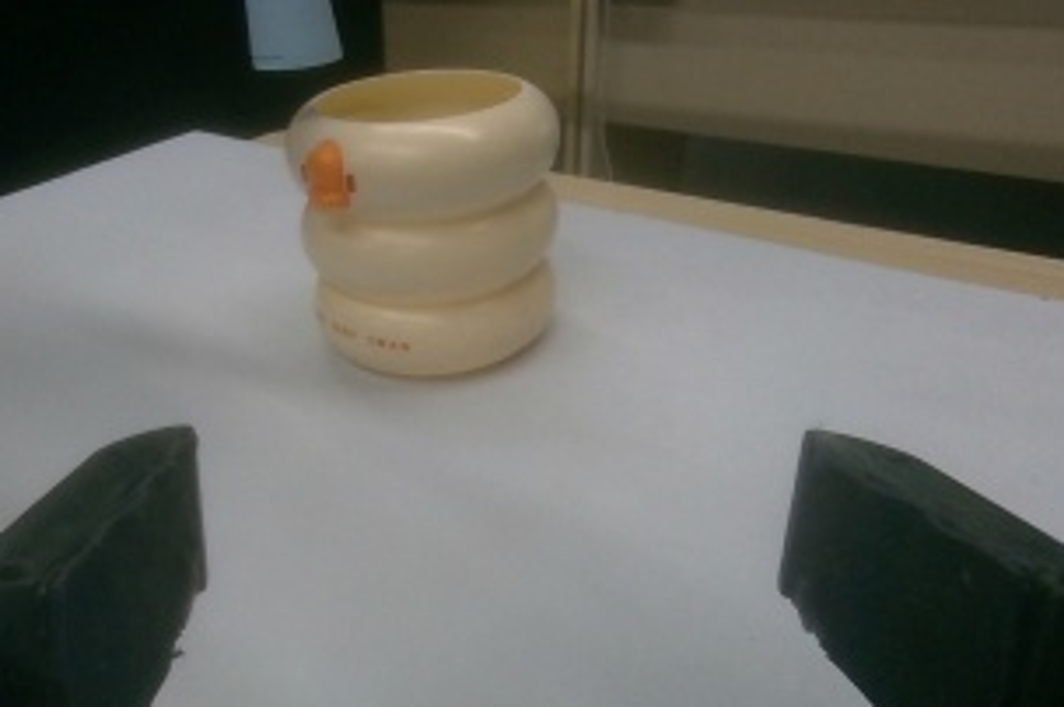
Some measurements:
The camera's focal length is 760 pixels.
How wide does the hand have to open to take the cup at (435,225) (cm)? 9.6 centimetres
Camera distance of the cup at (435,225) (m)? 0.269 metres
